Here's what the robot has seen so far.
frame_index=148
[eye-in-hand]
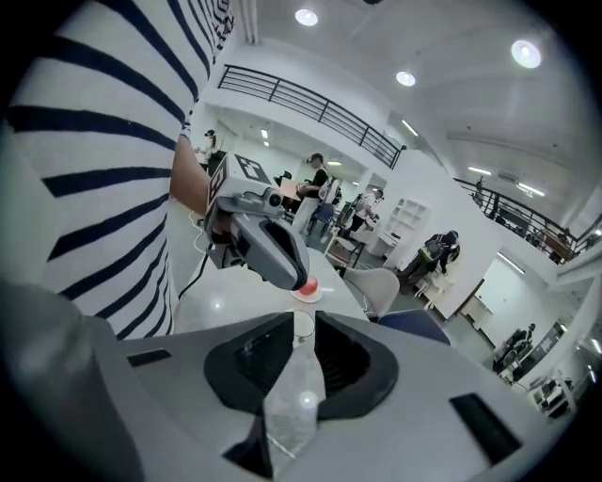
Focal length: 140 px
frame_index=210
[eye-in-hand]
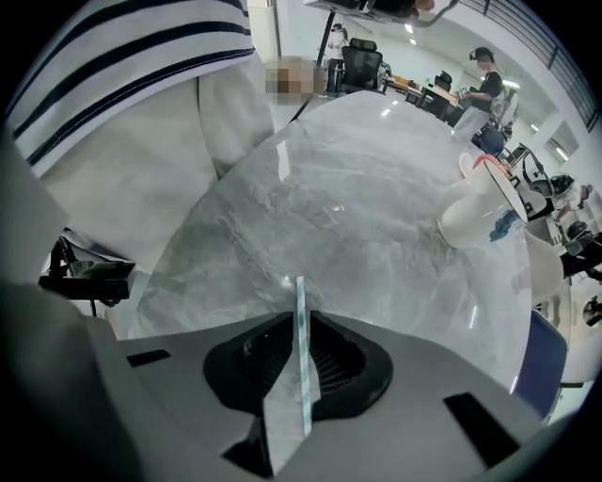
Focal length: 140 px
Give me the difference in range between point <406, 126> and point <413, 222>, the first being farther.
approximately 10cm

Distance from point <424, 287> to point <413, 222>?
approximately 8cm

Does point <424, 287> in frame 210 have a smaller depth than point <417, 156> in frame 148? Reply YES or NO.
YES

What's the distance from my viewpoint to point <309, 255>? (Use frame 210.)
approximately 14cm

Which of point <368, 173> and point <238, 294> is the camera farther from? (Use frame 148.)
point <368, 173>

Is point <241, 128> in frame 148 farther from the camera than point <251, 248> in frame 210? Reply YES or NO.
YES

